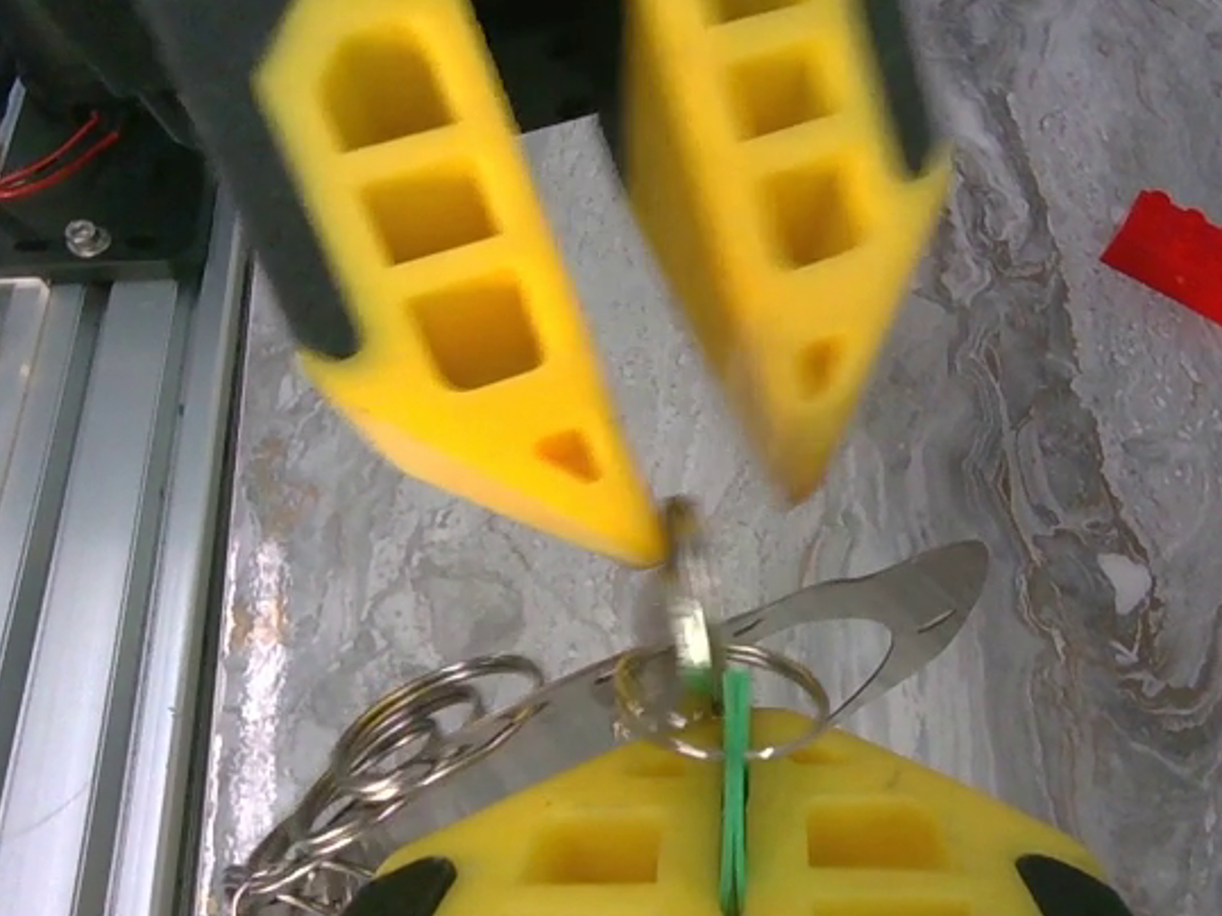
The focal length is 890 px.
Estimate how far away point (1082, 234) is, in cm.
38.9
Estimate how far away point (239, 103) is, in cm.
7.8
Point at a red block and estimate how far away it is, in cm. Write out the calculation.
Pixel: (1198, 264)
Edges: (1173, 297), (1211, 225)
Size in pixels = √((1211 − 1173)² + (297 − 225)²) = 81 px
Real size ≈ 3.3 cm
Distance from the camera = focal length × real size / size in pixels = 890 × 3.3 / 81 = 36.3 cm
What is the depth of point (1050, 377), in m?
0.347
